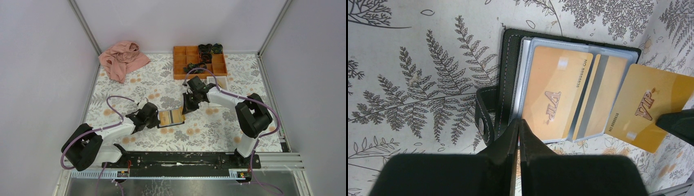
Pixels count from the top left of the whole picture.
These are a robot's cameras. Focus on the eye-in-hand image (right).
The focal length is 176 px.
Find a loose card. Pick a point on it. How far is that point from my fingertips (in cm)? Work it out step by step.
Where the fingertips would meet: at (519, 122), depth ~ 14.9 cm
Loose card: at (650, 106), depth ~ 17.4 cm
Forward = object depth - fingertip depth = 17.4 - 14.9 = 2.5 cm
Right of the fingertips ~ 13.1 cm
Down from the fingertips ~ -1.2 cm
Total distance = sqrt(forward**2 + right**2 + down**2) = sqrt(2.5**2 + 13.1**2 + (-1.2)**2) = 13.4 cm
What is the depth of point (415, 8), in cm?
9.6
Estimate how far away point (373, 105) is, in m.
0.104
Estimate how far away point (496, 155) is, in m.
0.075
